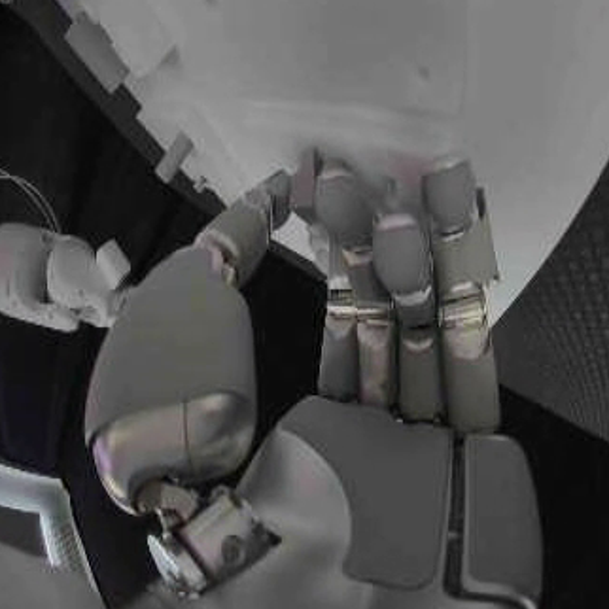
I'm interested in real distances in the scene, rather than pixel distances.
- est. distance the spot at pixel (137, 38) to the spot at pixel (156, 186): 108.2 centimetres
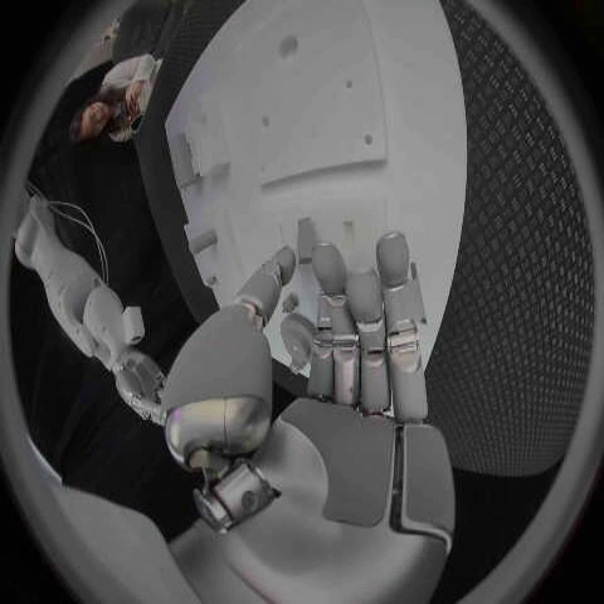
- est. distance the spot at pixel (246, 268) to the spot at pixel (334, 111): 17.7 centimetres
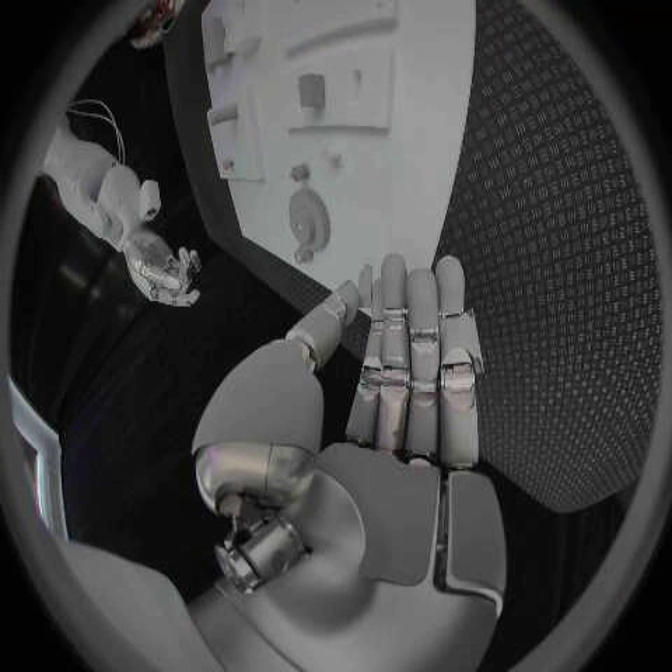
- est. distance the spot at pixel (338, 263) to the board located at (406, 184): 11.9 centimetres
